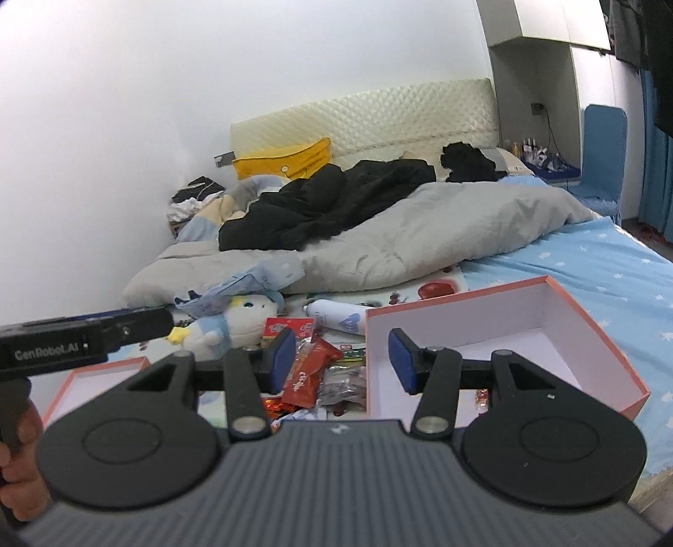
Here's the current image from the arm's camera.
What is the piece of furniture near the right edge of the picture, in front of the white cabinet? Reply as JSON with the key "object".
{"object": "chair"}

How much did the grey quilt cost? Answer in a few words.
Can't tell from the photo.

From where the camera sits, does the big box @ (580, 319) lie nearer than the bed @ (589, 261)? True or false?
True

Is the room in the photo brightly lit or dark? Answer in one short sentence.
The room is brightly lit.

